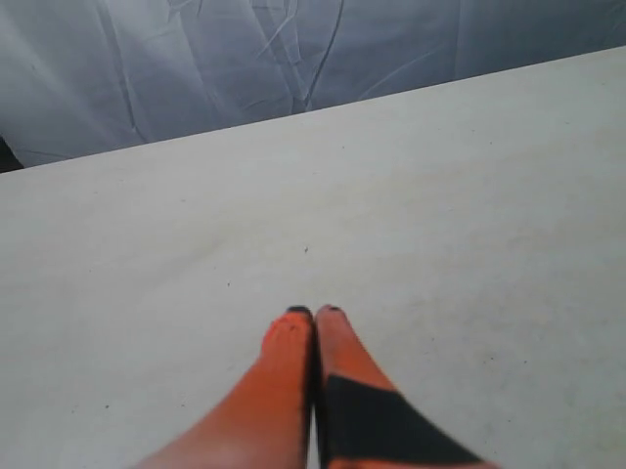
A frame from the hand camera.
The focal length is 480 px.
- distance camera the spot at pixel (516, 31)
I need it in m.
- 0.753 meters
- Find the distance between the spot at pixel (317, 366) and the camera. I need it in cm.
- 9.5 centimeters
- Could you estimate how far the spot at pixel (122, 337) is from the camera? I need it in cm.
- 44.6 centimeters
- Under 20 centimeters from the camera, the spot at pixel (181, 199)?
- no
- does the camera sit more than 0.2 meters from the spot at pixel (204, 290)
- yes
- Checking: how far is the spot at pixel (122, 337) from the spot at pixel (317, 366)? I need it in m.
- 0.401 meters
